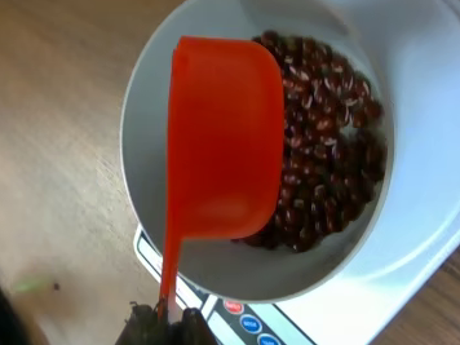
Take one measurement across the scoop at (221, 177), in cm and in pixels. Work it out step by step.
Actual span ≈ 2.8 cm
Edges: (167, 175), (280, 180)
Span in pixels = √((280 − 167)² + (180 − 175)²) = 113 px
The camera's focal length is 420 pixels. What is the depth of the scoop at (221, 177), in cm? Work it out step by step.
Depth = focal length × actual span ÷ span in pixels = 420 × 2.8 ÷ 113 = 10.4 cm
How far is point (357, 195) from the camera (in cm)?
16.7
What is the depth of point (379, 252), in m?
0.17
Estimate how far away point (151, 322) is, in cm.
8.3
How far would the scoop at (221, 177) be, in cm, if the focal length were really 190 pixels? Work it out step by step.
Depth = focal length × actual span ÷ span in pixels = 190 × 2.8 ÷ 113 = 4.7 cm
